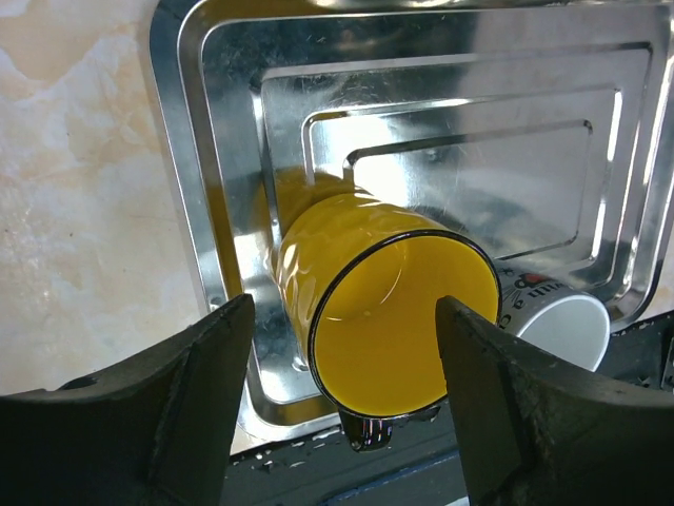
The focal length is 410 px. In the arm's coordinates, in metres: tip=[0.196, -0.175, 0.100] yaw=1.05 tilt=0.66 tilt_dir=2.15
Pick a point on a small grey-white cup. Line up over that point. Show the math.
Small grey-white cup: pixel (558, 322)
Where the gripper would land: (293, 244)
Gap right in the picture ≈ 0.116 m
Gap up in the picture ≈ -0.031 m
Picture right, in the arm's axes = (cos(yaw), sin(yaw)) = (cos(1.05), sin(1.05)) = (0.498, 0.867)
Picture up, in the arm's axes = (-sin(yaw), cos(yaw)) = (-0.867, 0.498)
Move = gap right × picture right + gap up × picture up = 0.116 × (0.498, 0.867) + (-0.031) × (-0.867, 0.498) = (0.085, 0.085) m
Goal = tip + move = (0.196, -0.175) + (0.085, 0.085) = (0.281, -0.090) m
Distance to move = √(0.085² + 0.085²) = 0.120 m
Lined up to begin with (within 0.02 m)? 0.120 ≥ 0.02, so no
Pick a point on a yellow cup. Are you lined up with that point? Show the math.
Yellow cup: pixel (400, 317)
Where the gripper would land: (293, 244)
Gap right in the picture ≈ 0.052 m
Gap up in the picture ≈ -0.039 m
Picture right, in the arm's axes = (cos(yaw), sin(yaw)) = (cos(1.05), sin(1.05)) = (0.498, 0.867)
Picture up, in the arm's axes = (-sin(yaw), cos(yaw)) = (-0.867, 0.498)
Move = gap right × picture right + gap up × picture up = 0.052 × (0.498, 0.867) + (-0.039) × (-0.867, 0.498) = (0.060, 0.026) m
Goal = tip + move = (0.196, -0.175) + (0.060, 0.026) = (0.256, -0.149) m
Distance to move = √(0.060² + 0.026²) = 0.065 m
Lined up (within 0.02 m)? 0.065 ≥ 0.02, so no
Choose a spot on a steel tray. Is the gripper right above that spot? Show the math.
Steel tray: pixel (178, 158)
Where the gripper would land: (293, 244)
Gap right in the picture ≈ -0.055 m
Gap up in the picture ≈ 0.049 m
Picture right, in the arm's axes = (cos(yaw), sin(yaw)) = (cos(1.05), sin(1.05)) = (0.498, 0.867)
Picture up, in the arm's axes = (-sin(yaw), cos(yaw)) = (-0.867, 0.498)
Move = gap right × picture right + gap up × picture up = -0.055 × (0.498, 0.867) + 0.049 × (-0.867, 0.498) = (-0.070, -0.023) m
Goal = tip + move = (0.196, -0.175) + (-0.070, -0.023) = (0.126, -0.198) m
Distance to move = √((-0.070)² + (-0.023)²) = 0.074 m
Lined up (within 0.02 m)? 0.074 ≥ 0.02, so no
